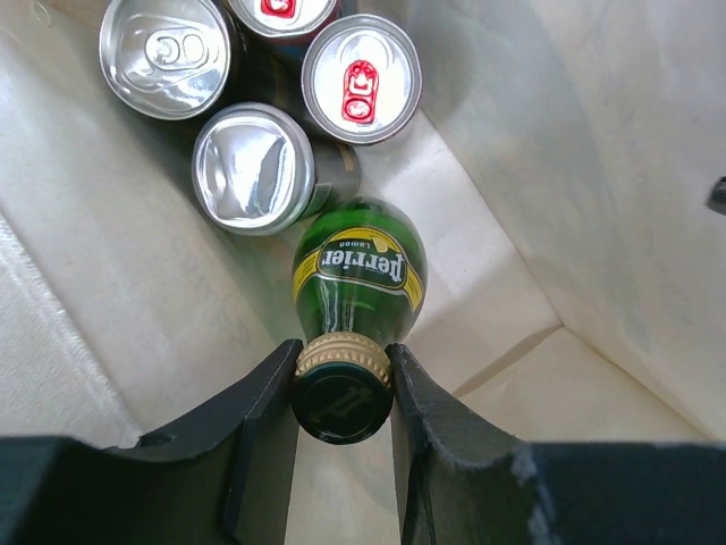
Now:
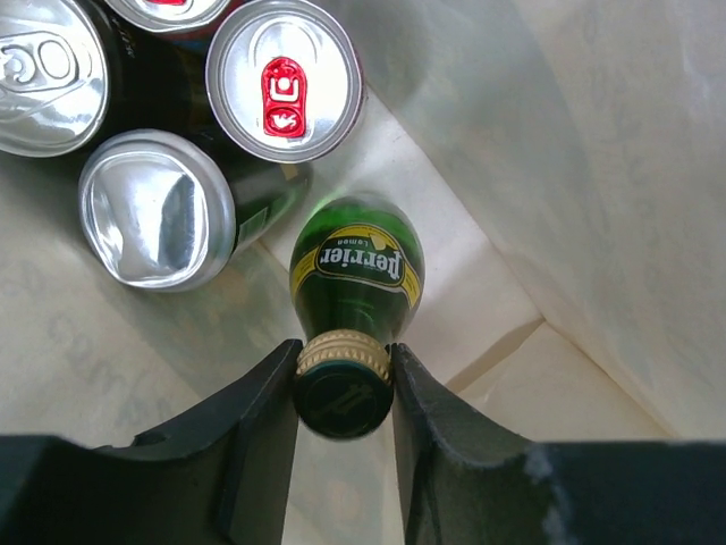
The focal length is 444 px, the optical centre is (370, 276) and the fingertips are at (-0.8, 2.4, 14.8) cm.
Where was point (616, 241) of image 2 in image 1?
[621, 217]
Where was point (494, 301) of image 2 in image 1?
[516, 305]
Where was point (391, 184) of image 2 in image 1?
[429, 191]
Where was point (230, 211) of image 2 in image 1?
[311, 172]
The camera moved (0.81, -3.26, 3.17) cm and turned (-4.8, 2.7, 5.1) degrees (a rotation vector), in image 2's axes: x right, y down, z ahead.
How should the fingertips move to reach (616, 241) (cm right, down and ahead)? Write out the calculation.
In image 1: (621, 217)
Lens distortion: small
With the camera's turn undone = (621, 217) rotated by (4.8, -2.7, -5.1) degrees = (590, 159)
Shift in y = 159 − 241 = -82 px
Pixels from centre = 159 − 276 = -117 px
Depth = (focal length × move down − pixels from centre × move ahead) / shift = (444 × (-3.26) − (-117) × 3.17) / (-82) = (-1447.44 − (-370.89)) / (-82) = -1076.55 / (-82) = 13.1 cm
Right of the camera = (x − centre x) × depth / focal length = (616 − 370) × 13.1 / 444 = 7.3 cm
Down from the camera = (y − centre y) × depth / focal length = (241 − 276) × 13.1 / 444 = -1.0 cm
From the fingertips = (right, down, depth) − fingertips = (7.3, -1.0, 13.1) − (-0.8, 2.4, 14.8) = (8.1, -3.4, -1.7) cm
Would the fingertips close on that exact spot? no
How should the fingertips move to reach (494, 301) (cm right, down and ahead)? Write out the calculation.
In image 1: (516, 305)
Lens distortion: small
With the camera's turn undone = (516, 305) rotated by (4.8, -2.7, -5.1) degrees = (493, 256)
Shift in y = 256 − 301 = -45 px
Pixels from centre = 256 − 276 = -20 px
Depth = (focal length × move down − pixels from centre × move ahead) / shift = (444 × (-3.26) − (-20) × 3.17) / (-45) = (-1447.44 − (-63.4)) / (-45) = -1384.04 / (-45) = 30.8 cm
Right of the camera = (x − centre x) × depth / focal length = (494 − 370) × 30.8 / 444 = 8.6 cm
Down from the camera = (y − centre y) × depth / focal length = (301 − 276) × 30.8 / 444 = 1.7 cm
From the fingertips = (right, down, depth) − fingertips = (8.6, 1.7, 30.8) − (-0.8, 2.4, 14.8) = (9.4, -0.7, 16.0) cm
Would the fingertips close on that exact spot? no
